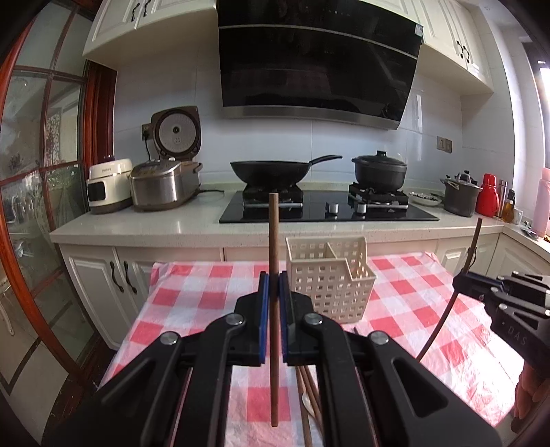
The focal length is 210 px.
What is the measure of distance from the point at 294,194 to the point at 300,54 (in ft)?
1.986

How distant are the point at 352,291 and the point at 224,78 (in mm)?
912

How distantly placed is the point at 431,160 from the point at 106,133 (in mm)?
2055

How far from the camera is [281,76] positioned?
0.744 meters

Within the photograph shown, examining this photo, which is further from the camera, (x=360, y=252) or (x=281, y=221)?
(x=281, y=221)

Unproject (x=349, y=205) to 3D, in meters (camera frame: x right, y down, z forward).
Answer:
(0.289, -0.080, 0.785)

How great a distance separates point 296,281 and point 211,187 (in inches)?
34.16

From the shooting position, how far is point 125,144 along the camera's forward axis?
96.0 centimetres

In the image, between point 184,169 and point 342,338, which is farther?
point 184,169

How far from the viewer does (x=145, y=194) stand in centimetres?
68.3

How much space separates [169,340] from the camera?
0.061m

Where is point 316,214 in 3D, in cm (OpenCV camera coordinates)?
(13.3, -3.7, 66.9)

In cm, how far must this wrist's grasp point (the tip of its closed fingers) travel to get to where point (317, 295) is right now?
22.3

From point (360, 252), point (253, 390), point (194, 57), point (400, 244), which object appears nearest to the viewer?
point (253, 390)

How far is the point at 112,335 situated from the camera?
711mm

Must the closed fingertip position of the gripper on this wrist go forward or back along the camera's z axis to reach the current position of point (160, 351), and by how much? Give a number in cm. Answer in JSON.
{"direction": "back", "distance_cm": 7.6}

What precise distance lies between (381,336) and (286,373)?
0.886 ft

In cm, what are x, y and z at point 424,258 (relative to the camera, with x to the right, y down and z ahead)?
(49.1, 10.6, 56.2)

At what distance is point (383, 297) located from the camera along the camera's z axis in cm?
41.6

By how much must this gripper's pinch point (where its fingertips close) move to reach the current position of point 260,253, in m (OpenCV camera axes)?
(-0.036, 0.039, 0.443)

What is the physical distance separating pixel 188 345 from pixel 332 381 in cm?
5.1

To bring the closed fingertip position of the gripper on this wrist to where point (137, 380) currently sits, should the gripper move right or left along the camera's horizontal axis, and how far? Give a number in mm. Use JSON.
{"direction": "left", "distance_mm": 43}

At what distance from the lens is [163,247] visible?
1.758 ft

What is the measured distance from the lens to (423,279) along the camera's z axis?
0.462 m

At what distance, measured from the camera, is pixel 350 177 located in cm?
110.9

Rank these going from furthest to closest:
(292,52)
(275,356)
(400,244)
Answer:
(292,52), (400,244), (275,356)

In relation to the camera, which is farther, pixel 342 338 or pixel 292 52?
pixel 292 52
